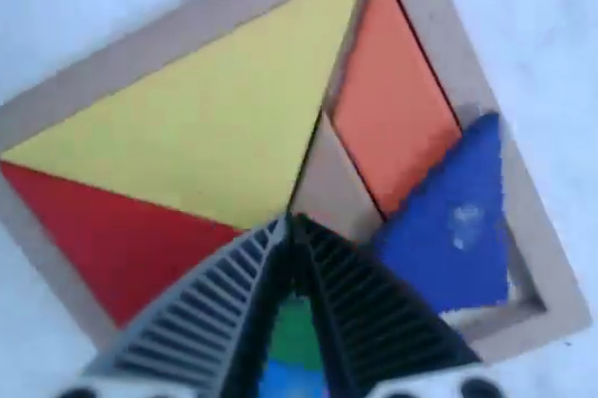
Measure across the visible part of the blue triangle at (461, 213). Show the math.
Actual size ≈ 2.5 cm
Endpoints: (392, 217), (502, 211)
Size in the image = √((502 - 392)² + (217 - 211)²) = 110 px
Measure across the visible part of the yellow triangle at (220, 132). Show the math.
Actual size ≈ 4.3 cm
Endpoints: (181, 58), (267, 221)
Size in the image = √((267 - 181)² + (221 - 58)²) = 184 px
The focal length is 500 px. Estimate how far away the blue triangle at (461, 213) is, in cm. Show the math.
Distance = focal length · actual size / size in the image = 500 · 2.5 / 110 = 11.4 cm
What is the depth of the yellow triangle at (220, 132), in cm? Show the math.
Distance = focal length · actual size / size in the image = 500 · 4.3 / 184 = 11.7 cm
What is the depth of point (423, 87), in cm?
11.1
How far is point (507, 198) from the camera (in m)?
0.120
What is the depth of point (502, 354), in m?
0.134
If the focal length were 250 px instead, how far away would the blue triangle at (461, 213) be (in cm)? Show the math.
Distance = focal length · actual size / size in the image = 250 · 2.5 / 110 = 5.7 cm
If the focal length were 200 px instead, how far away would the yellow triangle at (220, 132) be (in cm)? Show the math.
Distance = focal length · actual size / size in the image = 200 · 4.3 / 184 = 4.7 cm
